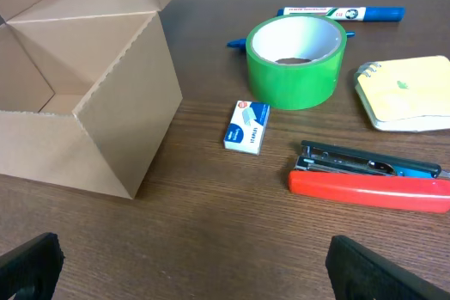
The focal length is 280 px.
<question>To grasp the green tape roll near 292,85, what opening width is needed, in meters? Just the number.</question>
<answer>0.080</answer>
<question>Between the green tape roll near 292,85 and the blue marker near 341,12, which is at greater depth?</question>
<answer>blue marker</answer>
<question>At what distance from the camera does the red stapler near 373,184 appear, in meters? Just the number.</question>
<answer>0.191</answer>
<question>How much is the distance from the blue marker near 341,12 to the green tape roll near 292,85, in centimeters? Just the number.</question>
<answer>16.1</answer>
